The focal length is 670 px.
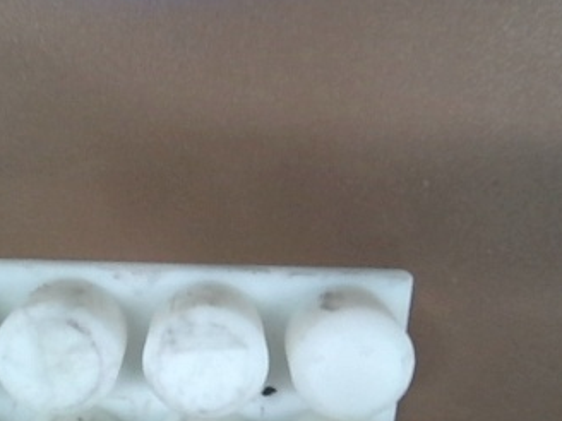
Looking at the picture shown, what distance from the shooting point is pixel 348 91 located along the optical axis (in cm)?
15.3

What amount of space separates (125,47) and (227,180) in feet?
0.12

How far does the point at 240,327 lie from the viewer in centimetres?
14.2

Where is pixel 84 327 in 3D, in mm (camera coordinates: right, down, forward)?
(-42, 25, 136)

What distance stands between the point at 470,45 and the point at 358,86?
0.03 meters

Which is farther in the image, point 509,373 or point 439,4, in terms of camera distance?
point 509,373

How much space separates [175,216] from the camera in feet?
0.51

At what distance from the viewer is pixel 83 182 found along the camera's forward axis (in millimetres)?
151

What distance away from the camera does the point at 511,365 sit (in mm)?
172

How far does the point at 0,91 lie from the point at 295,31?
66 mm

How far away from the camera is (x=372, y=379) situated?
14.4 cm

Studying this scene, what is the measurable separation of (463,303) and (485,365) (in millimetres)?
19

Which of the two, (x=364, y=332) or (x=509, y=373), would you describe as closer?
(x=364, y=332)

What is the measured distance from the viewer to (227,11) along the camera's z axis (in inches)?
5.76

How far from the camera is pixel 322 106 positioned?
0.15 m

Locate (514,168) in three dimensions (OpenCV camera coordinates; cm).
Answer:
(5.4, -0.9, 16.1)

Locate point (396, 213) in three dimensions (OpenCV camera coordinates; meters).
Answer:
(0.027, 0.001, 0.160)

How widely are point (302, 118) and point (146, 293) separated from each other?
0.05 metres

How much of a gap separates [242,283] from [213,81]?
47 millimetres

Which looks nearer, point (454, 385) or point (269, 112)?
point (269, 112)

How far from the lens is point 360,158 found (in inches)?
6.16
